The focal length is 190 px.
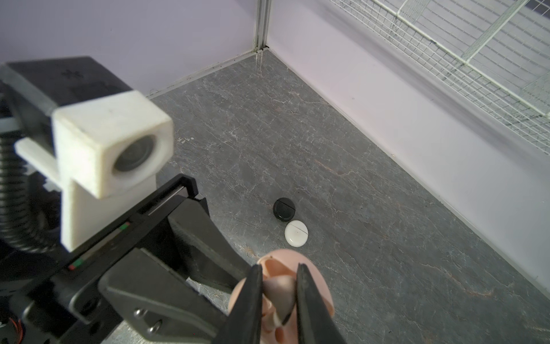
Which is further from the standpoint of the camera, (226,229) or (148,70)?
(148,70)

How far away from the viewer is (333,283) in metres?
0.387

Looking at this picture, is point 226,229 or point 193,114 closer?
point 226,229

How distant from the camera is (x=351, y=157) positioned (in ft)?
1.783

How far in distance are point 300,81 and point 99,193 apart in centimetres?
65.8

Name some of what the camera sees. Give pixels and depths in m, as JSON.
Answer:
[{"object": "pink earbud", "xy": [279, 293], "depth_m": 0.090}, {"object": "black case", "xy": [284, 209], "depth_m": 0.419}, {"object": "white case", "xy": [296, 234], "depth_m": 0.398}]

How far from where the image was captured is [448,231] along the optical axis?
49.0cm

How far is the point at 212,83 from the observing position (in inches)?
22.69

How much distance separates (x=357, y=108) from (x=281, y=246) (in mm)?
448

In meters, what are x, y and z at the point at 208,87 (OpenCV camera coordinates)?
(-0.204, -0.214, 0.568)

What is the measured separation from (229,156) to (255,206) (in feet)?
0.434

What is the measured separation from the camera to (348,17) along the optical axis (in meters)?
0.497

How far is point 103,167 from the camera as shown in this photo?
0.219 ft

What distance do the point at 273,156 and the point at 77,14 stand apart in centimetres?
45.4

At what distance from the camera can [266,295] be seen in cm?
9.2

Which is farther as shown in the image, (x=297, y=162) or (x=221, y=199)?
(x=297, y=162)

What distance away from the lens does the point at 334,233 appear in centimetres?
43.4

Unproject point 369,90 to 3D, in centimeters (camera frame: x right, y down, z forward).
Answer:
(26.0, -19.8, 54.8)
